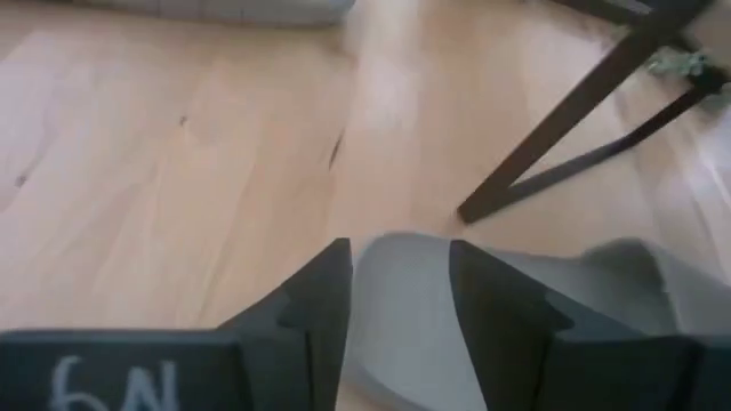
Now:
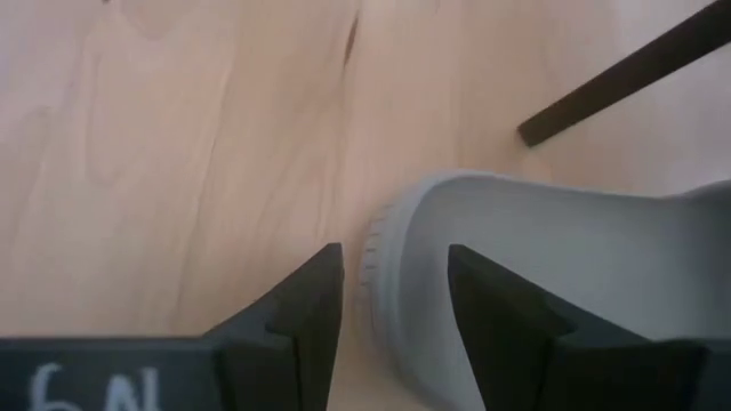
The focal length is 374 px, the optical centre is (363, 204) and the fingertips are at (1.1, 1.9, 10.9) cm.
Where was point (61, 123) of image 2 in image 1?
[139, 200]
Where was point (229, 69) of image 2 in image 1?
[251, 166]
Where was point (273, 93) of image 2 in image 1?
[279, 183]
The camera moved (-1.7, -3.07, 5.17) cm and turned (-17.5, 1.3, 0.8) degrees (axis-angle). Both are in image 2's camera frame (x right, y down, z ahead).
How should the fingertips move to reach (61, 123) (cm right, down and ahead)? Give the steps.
Same point in image 1: (139, 200)
Lens distortion: small
Without the rotation = (139, 200) rotated by (17.5, -1.3, -0.8) degrees = (115, 84)
Shift in x = 115 - 61 = 54 px
Pixels from centre = 115 - 363 = -248 px
Depth = (focal length · move right - pixels from centre · move ahead) / shift = (374 · (-1.7) - (-248) · 5.17) / 54 = (-635.8 - (-1282.16)) / 54 = 646.36 / 54 = 12.0 cm
Right of the camera ≈ -9.9 cm
Down from the camera ≈ -2.6 cm
Offset = (right, down, depth) - fingertips = (-9.9, -2.6, 12.0) - (1.1, 1.9, 10.9) = (-11.0, -4.5, 1.1) cm
Between the fingers? no
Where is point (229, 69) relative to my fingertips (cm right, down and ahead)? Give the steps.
Same point in image 1: (251, 166)
Lens distortion: small
Without the rotation = (251, 166) rotated by (17.5, -1.3, -0.8) degrees = (230, 44)
Shift in y = 44 - 69 = -25 px
Pixels from centre = 44 - 204 = -160 px
Depth = (focal length · move down - pixels from centre · move ahead) / shift = (374 · (-3.07) - (-160) · 5.17) / (-25) = (-1148.18 - (-827.2)) / (-25) = -320.98 / (-25) = 12.8 cm
Right of the camera = (x - centre x) · depth / focal length = (229 - 363) · 12.8 / 374 = -4.6 cm
Down from the camera = (y - centre y) · depth / focal length = (69 - 204) · 12.8 / 374 = -4.6 cm
Offset = (right, down, depth) - fingertips = (-4.6, -4.6, 12.8) - (1.1, 1.9, 10.9) = (-5.7, -6.5, 1.9) cm
Between the fingers? no
